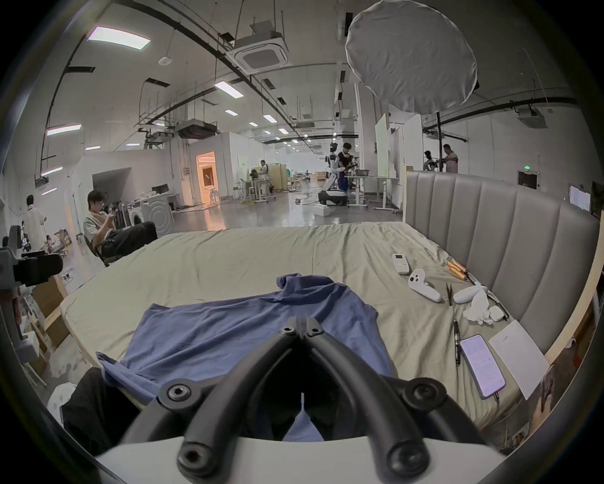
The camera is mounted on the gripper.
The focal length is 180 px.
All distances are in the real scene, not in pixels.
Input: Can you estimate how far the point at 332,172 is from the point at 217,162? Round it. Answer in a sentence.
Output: The Euclidean distance from the point at 217,162 to the point at 332,172 measures 17 ft.
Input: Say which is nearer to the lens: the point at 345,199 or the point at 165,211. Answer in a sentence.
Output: Checking the point at 345,199 against the point at 165,211, the one with less depth is the point at 165,211.
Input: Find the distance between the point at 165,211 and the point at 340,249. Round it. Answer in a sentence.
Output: The 3D distance between the point at 165,211 and the point at 340,249 comes to 10 ft.
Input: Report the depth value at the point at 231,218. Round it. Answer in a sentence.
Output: Seen from the camera, the point at 231,218 lies at a depth of 13 ft.
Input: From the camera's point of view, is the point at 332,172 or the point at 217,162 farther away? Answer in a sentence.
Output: Of the two, the point at 217,162 and the point at 332,172, the farther is the point at 217,162.
